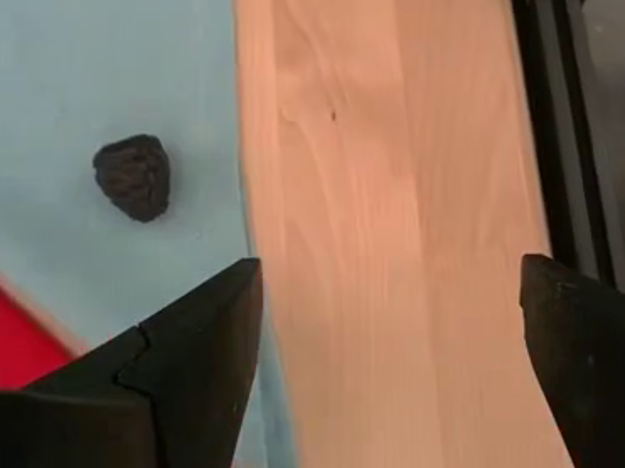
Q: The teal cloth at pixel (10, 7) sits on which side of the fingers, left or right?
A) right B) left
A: B
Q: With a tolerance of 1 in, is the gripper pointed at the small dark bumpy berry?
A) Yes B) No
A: B
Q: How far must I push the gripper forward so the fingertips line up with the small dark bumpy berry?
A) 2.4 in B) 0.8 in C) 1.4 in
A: A
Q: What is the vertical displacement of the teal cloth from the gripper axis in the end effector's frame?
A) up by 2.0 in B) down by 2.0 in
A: A
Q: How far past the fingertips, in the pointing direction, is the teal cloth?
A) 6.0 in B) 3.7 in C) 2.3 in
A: B
